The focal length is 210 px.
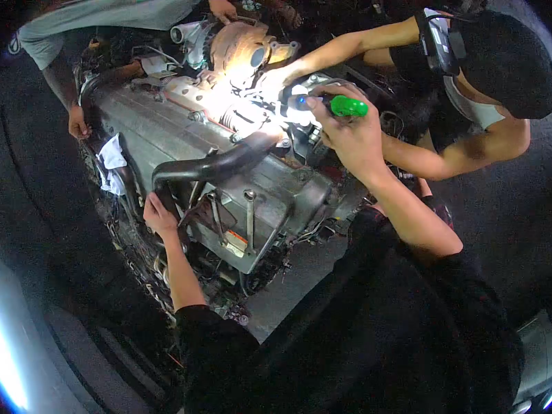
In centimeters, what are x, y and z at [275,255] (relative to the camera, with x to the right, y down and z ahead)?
(-0.6, 33.2, 143.9)

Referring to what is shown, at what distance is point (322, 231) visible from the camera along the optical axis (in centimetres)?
97.3

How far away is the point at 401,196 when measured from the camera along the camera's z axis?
10.05 inches

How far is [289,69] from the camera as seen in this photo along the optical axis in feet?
1.756

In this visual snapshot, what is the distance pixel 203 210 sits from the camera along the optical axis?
50.1 cm

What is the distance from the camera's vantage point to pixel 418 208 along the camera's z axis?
0.833 ft

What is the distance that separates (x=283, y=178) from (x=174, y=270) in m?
0.332

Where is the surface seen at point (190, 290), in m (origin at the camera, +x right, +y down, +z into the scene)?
(-0.196, 0.188, 0.429)

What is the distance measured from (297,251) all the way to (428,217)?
140.1cm

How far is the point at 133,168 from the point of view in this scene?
554 millimetres

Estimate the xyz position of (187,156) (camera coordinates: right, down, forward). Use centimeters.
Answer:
(-20.9, -12.2, 46.4)

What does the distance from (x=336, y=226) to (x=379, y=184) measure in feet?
2.312

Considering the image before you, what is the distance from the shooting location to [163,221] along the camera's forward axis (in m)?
0.461

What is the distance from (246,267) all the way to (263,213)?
227 millimetres

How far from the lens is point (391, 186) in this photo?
254 mm

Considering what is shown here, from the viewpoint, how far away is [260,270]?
136.9 cm

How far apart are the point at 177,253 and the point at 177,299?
4.42 inches

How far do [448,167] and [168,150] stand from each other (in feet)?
2.243
